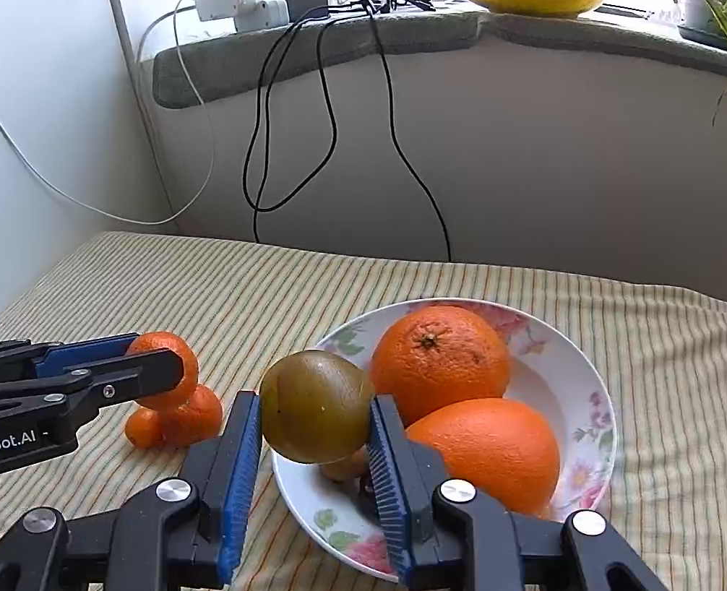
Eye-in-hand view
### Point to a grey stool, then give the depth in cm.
I don't see any grey stool in this image.

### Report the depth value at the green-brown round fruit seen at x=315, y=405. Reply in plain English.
It's 10.6 cm away.

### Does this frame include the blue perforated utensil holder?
no

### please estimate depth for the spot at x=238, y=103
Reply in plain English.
That's 49.2 cm.

